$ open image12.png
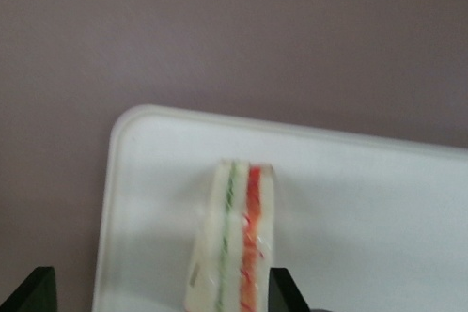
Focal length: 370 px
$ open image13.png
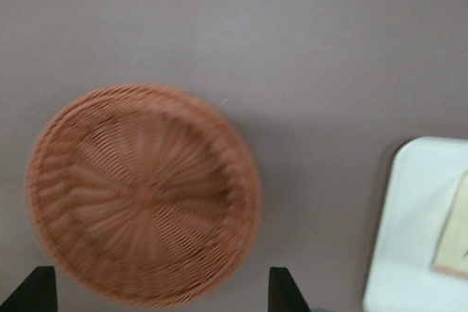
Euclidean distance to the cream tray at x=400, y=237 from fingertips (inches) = 17.4
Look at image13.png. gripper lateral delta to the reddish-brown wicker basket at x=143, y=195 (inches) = left: 2.0
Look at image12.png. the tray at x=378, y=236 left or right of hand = right
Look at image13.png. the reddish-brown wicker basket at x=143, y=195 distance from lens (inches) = 19.3
